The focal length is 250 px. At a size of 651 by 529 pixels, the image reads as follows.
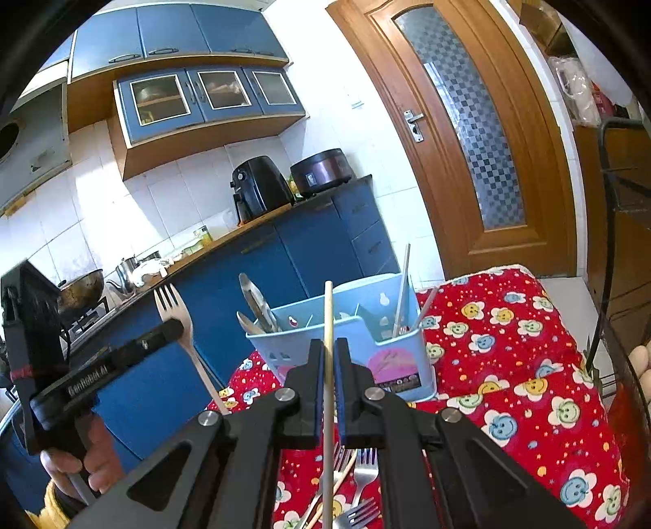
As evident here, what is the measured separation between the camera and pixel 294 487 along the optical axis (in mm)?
200

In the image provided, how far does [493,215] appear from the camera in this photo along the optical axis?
1059 mm

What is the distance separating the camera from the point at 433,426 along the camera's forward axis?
67 millimetres

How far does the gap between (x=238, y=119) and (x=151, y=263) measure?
0.850 meters

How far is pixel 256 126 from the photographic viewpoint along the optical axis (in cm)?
118.9

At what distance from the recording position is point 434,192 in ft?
3.882

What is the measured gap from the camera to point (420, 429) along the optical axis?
67 mm

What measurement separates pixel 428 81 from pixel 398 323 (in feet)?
4.178

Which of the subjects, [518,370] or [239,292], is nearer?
[518,370]

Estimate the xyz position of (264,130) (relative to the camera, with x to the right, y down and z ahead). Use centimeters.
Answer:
(-38.4, -94.6, 131.4)

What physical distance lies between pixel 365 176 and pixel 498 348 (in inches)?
49.66

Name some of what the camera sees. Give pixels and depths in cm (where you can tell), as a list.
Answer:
- wooden chopstick (327, 309)
- box (364, 343): 23.0 cm
- fork (173, 309): 18.4 cm
- red flowered tablecloth (508, 366): 22.5 cm

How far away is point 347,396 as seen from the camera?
80 mm

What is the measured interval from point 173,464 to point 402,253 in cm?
158.8

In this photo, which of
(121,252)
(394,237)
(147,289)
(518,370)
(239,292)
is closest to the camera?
(518,370)

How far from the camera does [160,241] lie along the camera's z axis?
38.63 inches

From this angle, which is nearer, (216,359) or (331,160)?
(216,359)

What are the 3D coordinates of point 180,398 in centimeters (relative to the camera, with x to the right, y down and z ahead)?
(-42.0, 33.3, 57.4)
